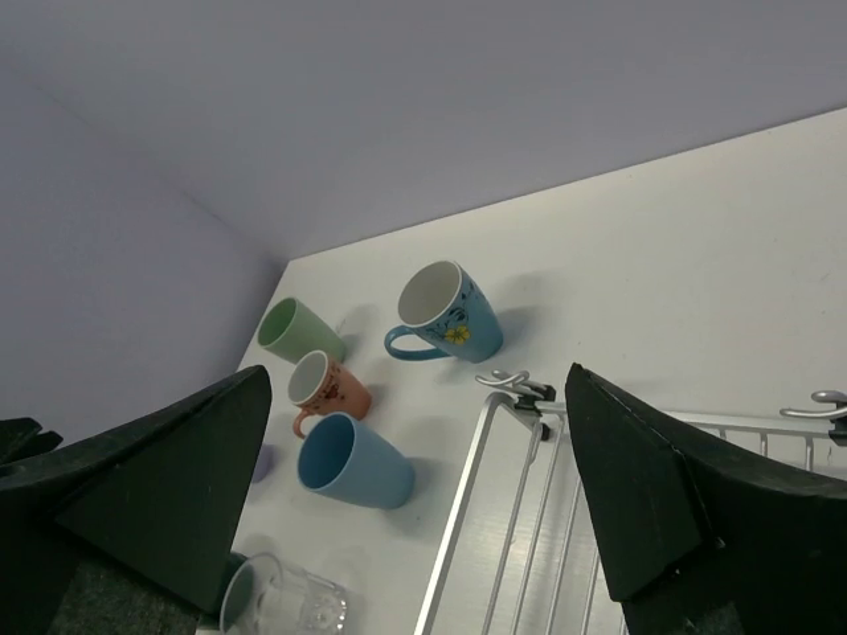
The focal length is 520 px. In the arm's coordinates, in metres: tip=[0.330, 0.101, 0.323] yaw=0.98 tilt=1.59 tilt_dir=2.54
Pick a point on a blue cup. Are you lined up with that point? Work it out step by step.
Blue cup: pixel (348, 463)
Going straight down, the gripper lands at: (717, 599)
Gap right in the picture ≈ -0.243 m
Gap up in the picture ≈ 0.120 m
Picture right, in the arm's axes = (cos(yaw), sin(yaw)) = (cos(0.98), sin(0.98)) = (0.557, 0.830)
Picture up, in the arm's axes = (-sin(yaw), cos(yaw)) = (-0.830, 0.557)
Move = gap right · picture right + gap up · picture up = -0.243 · (0.557, 0.830) + 0.120 · (-0.830, 0.557) = (-0.235, -0.135) m
Target = tip + move = (0.330, 0.101) + (-0.235, -0.135) = (0.095, -0.034) m
Distance to move = √((-0.235)² + (-0.135)²) = 0.271 m
Lined up (within 0.02 m)? 0.271 ≥ 0.02, so no
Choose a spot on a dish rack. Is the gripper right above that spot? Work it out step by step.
Dish rack: pixel (560, 525)
Going straight down, the gripper lands at: (717, 599)
Gap right in the picture ≈ -0.100 m
Gap up in the picture ≈ 0.067 m
Picture right, in the arm's axes = (cos(yaw), sin(yaw)) = (cos(0.98), sin(0.98)) = (0.557, 0.830)
Picture up, in the arm's axes = (-sin(yaw), cos(yaw)) = (-0.830, 0.557)
Move = gap right · picture right + gap up · picture up = -0.100 · (0.557, 0.830) + 0.067 · (-0.830, 0.557) = (-0.111, -0.046) m
Target = tip + move = (0.330, 0.101) + (-0.111, -0.046) = (0.219, 0.055) m
Distance to move = √((-0.111)² + (-0.046)²) = 0.120 m
Lined up (within 0.02 m)? 0.120 ≥ 0.02, so no
